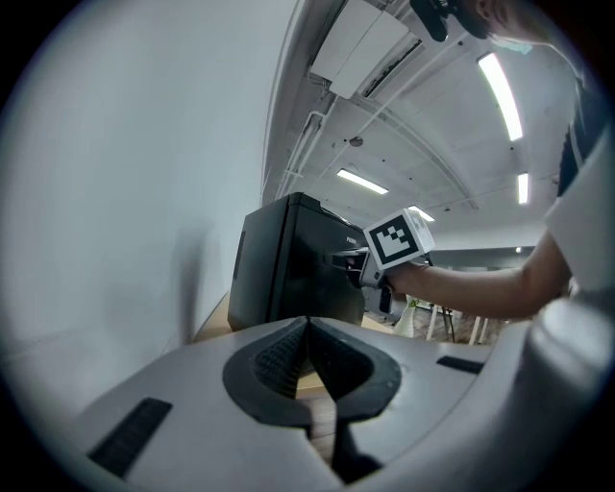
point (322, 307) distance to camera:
0.4m.
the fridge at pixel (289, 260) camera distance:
0.3m.
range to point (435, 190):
3.4m.
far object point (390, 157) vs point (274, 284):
Point (390, 157).
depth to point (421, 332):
2.3m.
